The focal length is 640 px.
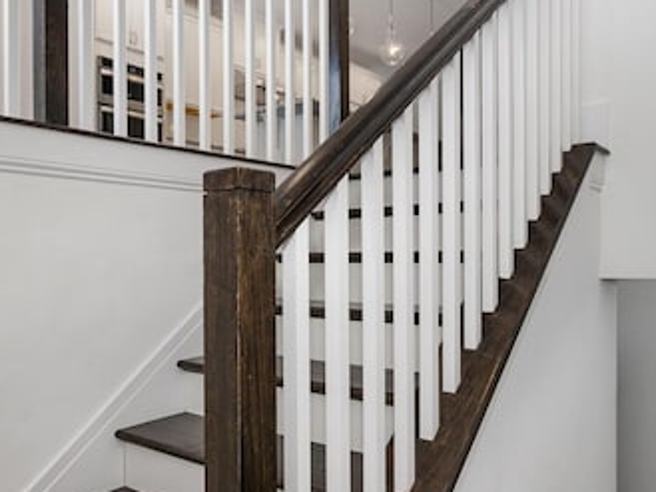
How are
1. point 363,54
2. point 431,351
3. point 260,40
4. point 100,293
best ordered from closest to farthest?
point 431,351 → point 100,293 → point 260,40 → point 363,54

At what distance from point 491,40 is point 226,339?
3.57 feet

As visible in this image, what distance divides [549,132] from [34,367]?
163 cm

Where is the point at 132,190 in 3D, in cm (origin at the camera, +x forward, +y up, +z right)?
(203, 18, -63)

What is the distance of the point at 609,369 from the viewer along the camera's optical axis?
222 cm

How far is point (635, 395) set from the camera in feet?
10.9

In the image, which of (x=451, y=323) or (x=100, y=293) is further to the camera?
(x=100, y=293)

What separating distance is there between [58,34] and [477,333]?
145 centimetres

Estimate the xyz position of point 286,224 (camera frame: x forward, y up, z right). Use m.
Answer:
(0.93, 0.03, -0.06)

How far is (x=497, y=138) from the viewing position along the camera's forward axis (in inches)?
65.4

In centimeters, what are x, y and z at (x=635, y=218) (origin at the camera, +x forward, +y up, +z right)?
(212, 9, 101)

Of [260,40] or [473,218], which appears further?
[260,40]

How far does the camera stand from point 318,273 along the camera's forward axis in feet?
7.43

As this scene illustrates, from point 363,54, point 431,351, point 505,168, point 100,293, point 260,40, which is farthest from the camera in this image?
point 363,54

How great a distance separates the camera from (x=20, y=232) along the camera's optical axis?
1722 millimetres

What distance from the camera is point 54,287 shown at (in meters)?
1.79

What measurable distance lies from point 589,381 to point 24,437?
5.58 feet

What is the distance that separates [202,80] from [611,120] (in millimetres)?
1407

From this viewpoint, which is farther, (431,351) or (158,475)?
(158,475)

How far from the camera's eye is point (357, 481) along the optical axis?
1.39 m

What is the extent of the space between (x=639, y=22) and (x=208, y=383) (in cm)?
195

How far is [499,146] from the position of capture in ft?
5.24

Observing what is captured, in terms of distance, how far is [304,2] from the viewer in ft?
8.92
